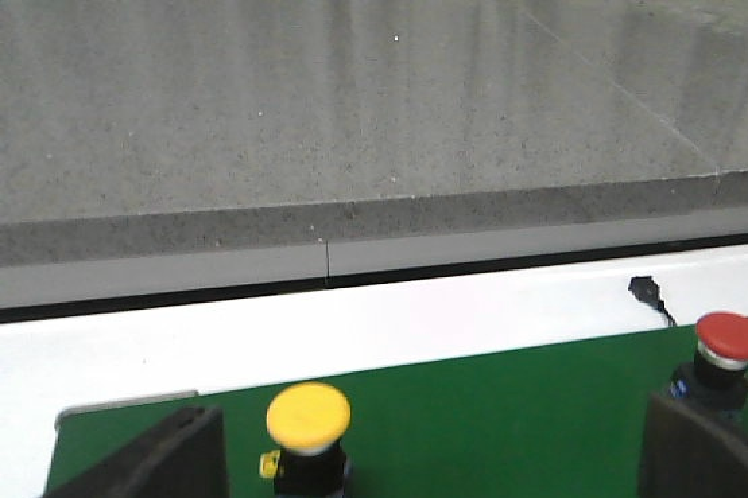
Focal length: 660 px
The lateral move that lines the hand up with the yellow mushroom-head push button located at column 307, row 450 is 5.7 centimeters to the left.
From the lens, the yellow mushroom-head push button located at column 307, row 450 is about 32.0 centimeters away.
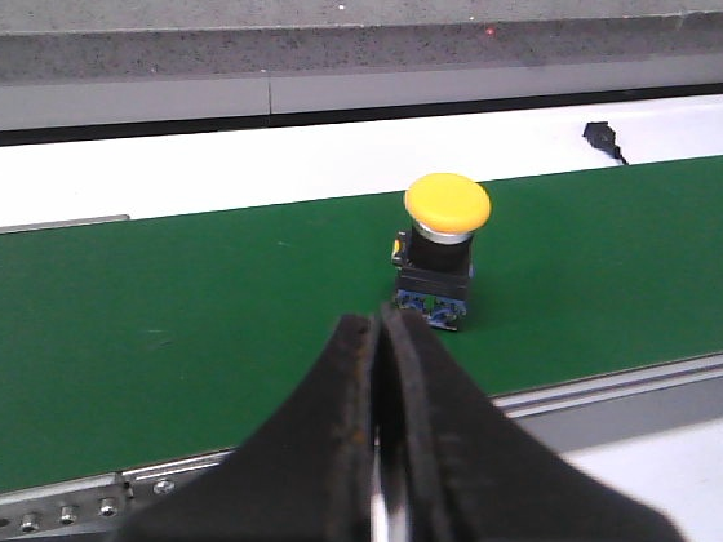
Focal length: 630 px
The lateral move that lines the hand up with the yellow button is 3.6 centimeters to the right.
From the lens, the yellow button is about 28.8 centimeters away.
